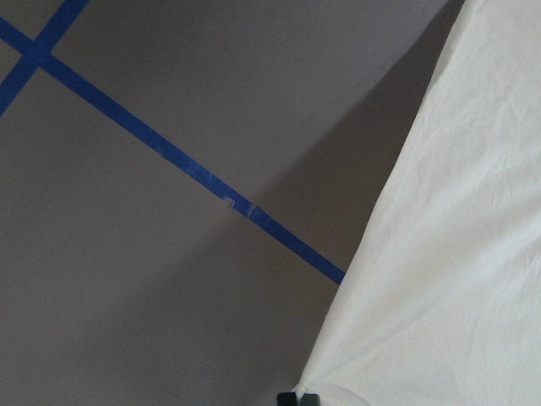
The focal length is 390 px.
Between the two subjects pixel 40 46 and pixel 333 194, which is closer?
pixel 40 46

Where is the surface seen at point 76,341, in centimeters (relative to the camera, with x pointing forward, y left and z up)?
(24.8, 12.3, -8.6)

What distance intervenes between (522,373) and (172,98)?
32.6cm

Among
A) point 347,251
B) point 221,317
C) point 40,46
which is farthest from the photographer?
point 347,251

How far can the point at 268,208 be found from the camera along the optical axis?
0.271m

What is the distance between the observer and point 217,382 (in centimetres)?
27.3

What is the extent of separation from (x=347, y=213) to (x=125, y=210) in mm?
151

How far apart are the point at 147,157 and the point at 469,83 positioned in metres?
0.231

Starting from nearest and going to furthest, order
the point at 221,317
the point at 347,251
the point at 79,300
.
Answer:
1. the point at 79,300
2. the point at 221,317
3. the point at 347,251

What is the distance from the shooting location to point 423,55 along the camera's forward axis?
0.276 m

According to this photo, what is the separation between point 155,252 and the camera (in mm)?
252

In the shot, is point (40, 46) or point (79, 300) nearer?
point (40, 46)

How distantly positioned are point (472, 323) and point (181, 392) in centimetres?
21.1

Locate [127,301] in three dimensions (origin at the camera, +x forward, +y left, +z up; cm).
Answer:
(25.1, 9.2, -6.1)

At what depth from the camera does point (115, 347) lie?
0.832ft

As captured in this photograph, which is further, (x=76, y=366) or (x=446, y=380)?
(x=446, y=380)

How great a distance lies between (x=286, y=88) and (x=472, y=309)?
206mm

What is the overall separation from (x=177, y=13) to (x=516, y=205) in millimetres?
265

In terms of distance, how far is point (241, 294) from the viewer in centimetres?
26.8

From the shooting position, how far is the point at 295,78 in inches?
10.25

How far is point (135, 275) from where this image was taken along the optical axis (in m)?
0.250

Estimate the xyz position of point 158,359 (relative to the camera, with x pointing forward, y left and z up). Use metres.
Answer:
(0.261, 0.075, -0.103)

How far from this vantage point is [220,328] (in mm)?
267
